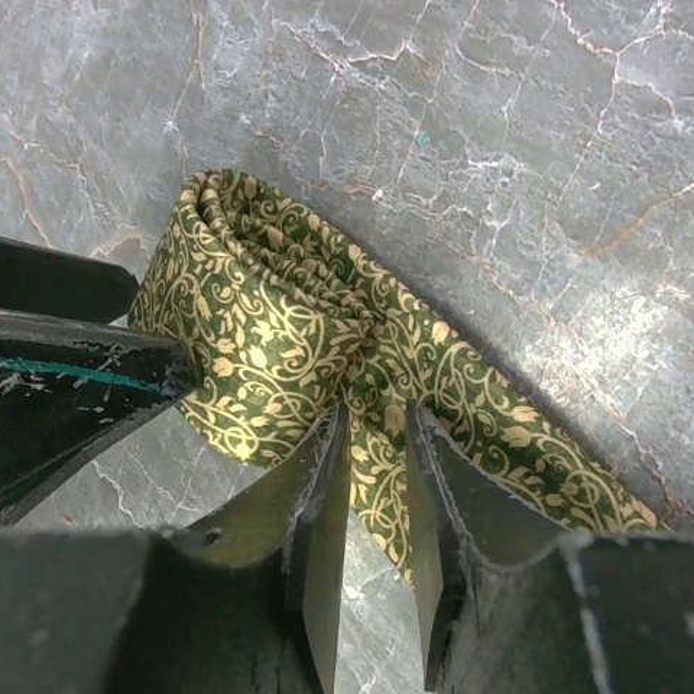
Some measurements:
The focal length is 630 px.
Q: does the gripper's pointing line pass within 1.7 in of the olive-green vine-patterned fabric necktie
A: Yes
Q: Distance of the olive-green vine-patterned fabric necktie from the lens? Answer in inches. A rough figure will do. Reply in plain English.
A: 5 in or so.
